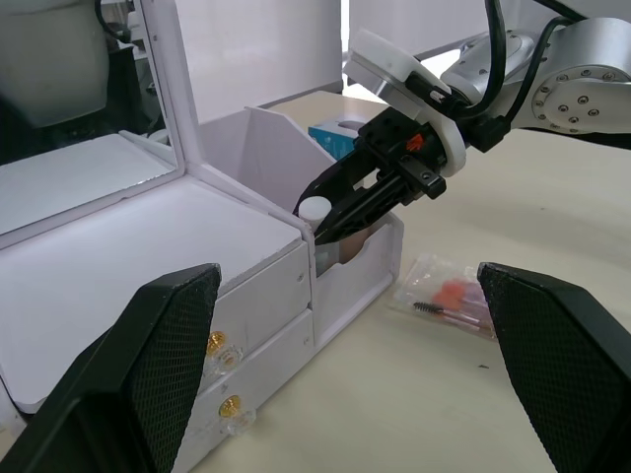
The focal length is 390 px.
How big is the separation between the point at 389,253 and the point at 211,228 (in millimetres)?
166

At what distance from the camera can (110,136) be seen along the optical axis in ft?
0.984

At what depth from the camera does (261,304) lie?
21.8 centimetres

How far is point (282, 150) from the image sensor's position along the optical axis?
37.1 cm

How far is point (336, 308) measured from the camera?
29.8cm

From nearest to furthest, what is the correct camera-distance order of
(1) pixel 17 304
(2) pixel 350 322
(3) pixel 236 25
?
(1) pixel 17 304 < (2) pixel 350 322 < (3) pixel 236 25

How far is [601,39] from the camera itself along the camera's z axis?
0.214 meters

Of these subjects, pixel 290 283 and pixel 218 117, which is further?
pixel 218 117

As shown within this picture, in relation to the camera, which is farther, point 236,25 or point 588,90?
point 236,25

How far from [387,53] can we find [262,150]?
19.6cm

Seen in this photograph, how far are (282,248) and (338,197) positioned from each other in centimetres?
7.9

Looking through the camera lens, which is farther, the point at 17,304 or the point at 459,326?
the point at 459,326

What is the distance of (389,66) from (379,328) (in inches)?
7.93

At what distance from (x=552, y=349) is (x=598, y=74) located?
0.710ft

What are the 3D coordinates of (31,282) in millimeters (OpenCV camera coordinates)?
(-151, 28, 207)

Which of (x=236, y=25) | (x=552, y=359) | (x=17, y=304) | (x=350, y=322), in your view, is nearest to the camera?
(x=552, y=359)

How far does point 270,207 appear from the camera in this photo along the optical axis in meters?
0.245

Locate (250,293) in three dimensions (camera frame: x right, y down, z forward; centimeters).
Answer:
(-3.3, 3.3, 20.9)

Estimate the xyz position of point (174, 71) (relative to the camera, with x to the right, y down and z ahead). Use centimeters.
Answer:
(-8.9, -10.4, 25.0)

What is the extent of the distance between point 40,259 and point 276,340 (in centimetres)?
14.5

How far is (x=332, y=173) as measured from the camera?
0.278 meters

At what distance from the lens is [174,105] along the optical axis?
0.264m

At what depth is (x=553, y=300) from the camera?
2.85 inches
